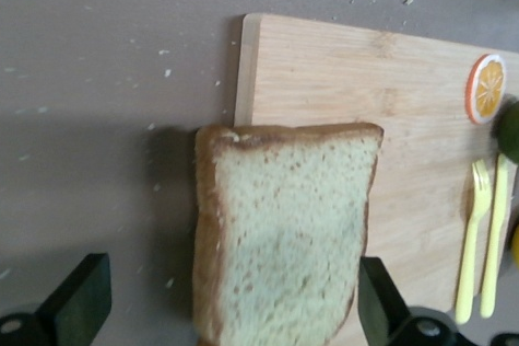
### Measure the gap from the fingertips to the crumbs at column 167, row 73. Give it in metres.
0.09

